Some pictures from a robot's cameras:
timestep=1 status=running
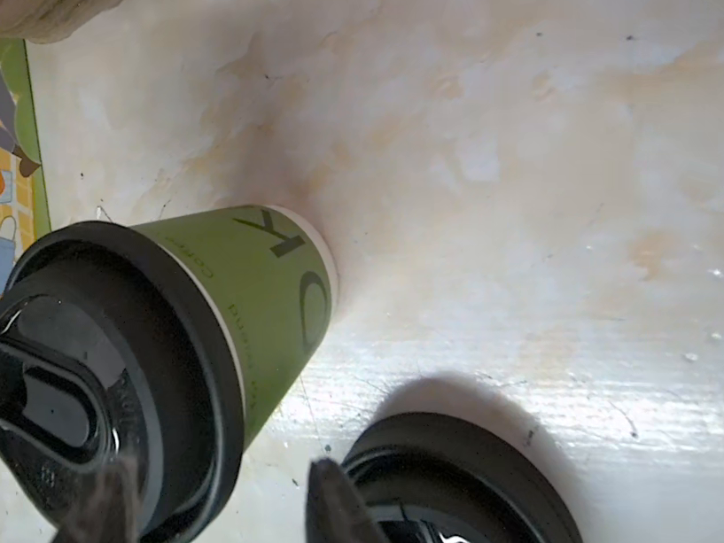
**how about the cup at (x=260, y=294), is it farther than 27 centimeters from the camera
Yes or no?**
No.

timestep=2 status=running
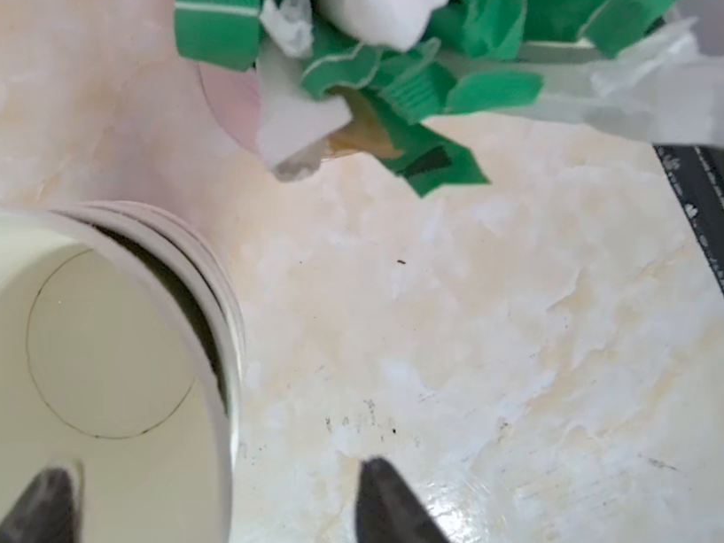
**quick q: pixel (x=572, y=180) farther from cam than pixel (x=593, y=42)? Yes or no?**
Yes.

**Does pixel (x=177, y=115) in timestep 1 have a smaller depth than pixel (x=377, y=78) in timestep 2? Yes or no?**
No.

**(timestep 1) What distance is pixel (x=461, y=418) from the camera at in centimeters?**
25.3 centimeters.

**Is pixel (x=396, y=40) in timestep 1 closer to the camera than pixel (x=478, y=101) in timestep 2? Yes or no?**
No.

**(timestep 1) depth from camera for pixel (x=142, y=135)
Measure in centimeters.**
27.1 centimeters.

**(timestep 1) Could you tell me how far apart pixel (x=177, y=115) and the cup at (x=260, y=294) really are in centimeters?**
11.8 centimeters.

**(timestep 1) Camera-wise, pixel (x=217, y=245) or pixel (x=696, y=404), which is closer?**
Pixel (x=217, y=245).

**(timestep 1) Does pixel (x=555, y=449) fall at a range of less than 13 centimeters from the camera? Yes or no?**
No.

